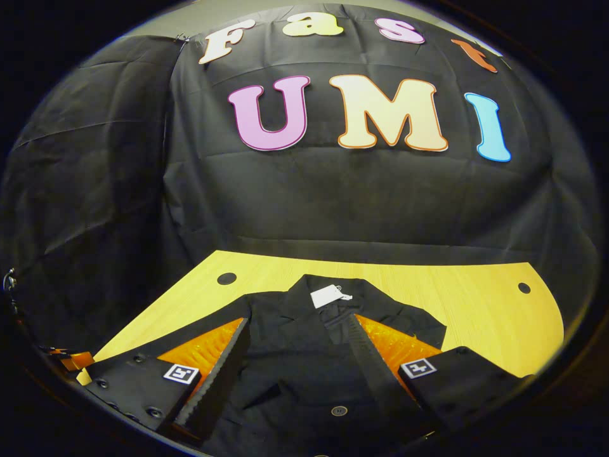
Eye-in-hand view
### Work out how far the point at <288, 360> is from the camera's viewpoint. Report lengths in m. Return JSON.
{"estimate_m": 0.261}

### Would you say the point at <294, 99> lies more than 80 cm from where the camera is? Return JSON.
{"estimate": false}

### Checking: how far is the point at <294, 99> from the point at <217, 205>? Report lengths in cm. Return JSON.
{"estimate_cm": 54.9}

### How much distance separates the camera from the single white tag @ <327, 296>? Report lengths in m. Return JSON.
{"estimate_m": 0.428}

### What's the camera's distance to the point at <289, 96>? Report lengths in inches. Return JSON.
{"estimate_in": 22.3}

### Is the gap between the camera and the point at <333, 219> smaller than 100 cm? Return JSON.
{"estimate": true}

